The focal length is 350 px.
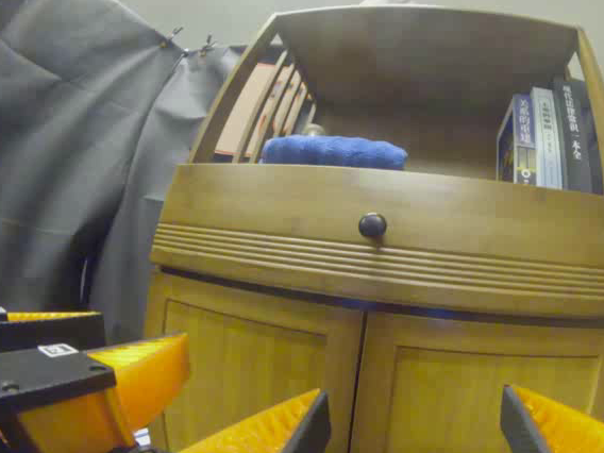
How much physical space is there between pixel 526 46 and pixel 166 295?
733 mm

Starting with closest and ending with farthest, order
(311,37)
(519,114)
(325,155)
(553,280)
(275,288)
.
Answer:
(553,280), (275,288), (325,155), (519,114), (311,37)

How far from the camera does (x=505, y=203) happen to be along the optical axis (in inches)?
10.46

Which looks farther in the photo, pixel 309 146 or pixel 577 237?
pixel 309 146

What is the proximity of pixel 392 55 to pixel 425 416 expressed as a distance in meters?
0.710

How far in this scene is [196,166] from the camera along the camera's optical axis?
0.390 meters

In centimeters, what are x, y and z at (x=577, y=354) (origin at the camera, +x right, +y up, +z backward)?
(23.3, -12.9, -20.2)

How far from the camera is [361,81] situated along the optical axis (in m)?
0.718

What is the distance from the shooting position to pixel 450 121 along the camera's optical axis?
0.702 metres

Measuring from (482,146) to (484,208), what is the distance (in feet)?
1.582

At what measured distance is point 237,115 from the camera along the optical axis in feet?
2.563

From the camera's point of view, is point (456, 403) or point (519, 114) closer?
point (456, 403)

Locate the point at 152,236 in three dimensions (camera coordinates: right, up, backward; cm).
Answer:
(-32.0, -1.7, -66.7)

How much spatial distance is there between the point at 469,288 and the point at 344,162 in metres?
0.202

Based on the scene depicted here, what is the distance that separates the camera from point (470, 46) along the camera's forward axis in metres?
0.514

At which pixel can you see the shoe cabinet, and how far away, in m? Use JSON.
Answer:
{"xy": [388, 266], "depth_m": 0.279}

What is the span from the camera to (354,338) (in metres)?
0.283

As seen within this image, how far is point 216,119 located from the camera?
46.3cm
